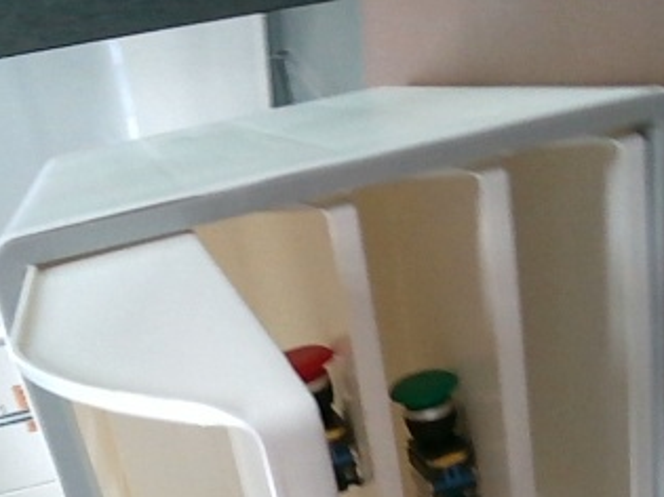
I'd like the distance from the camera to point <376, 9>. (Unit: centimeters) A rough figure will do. 73 cm
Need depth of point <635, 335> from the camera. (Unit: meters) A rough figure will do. 0.39 m
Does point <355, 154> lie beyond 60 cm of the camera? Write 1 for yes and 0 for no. 0
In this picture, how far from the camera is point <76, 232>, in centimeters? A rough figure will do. 30 cm
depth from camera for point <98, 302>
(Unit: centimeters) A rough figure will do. 25 cm
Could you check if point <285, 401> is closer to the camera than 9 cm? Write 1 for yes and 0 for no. 0
